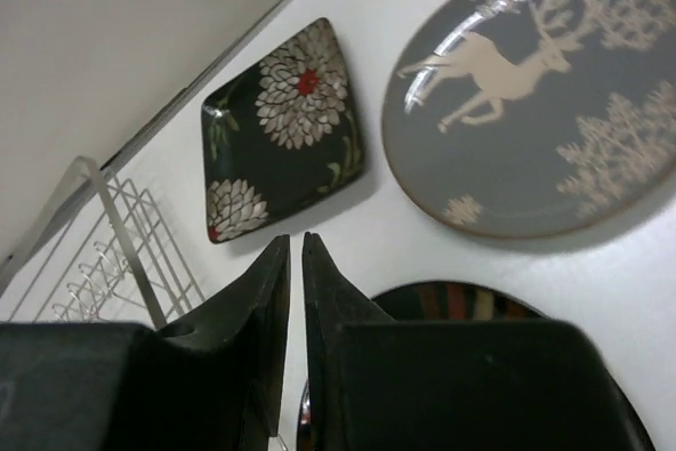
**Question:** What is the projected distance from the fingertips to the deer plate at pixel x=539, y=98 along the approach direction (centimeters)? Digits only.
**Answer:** 17.0

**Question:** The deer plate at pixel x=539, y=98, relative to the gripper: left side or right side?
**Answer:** right

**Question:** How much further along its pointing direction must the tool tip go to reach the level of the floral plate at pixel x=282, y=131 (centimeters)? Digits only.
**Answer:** 25.8

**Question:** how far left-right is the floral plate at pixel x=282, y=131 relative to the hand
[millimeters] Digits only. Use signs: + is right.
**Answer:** -24

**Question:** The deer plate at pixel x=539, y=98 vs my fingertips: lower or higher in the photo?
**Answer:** higher

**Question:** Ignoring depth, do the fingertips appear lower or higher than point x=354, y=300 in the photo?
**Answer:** higher

